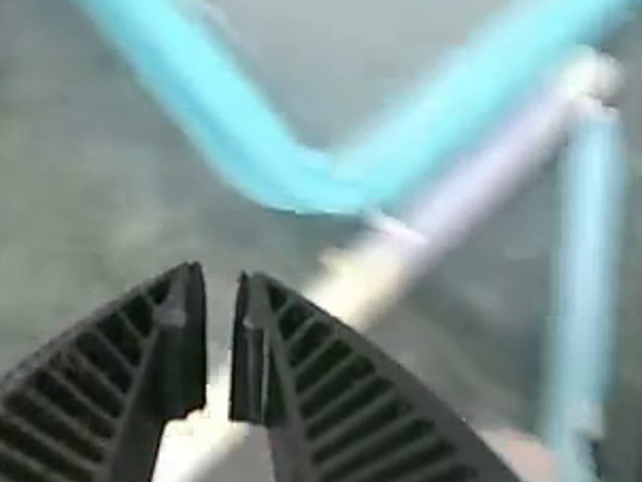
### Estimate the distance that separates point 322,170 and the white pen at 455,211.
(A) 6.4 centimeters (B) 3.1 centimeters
(B) 3.1 centimeters

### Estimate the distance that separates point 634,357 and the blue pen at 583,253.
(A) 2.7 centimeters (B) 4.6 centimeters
(A) 2.7 centimeters

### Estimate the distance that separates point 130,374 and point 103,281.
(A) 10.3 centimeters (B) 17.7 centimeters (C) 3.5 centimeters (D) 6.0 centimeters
(A) 10.3 centimeters

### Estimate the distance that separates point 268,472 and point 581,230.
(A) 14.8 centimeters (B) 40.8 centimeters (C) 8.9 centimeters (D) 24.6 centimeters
(C) 8.9 centimeters

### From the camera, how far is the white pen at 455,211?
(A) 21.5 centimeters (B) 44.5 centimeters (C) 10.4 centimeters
(A) 21.5 centimeters

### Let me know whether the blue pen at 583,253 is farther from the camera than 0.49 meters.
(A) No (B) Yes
(A) No

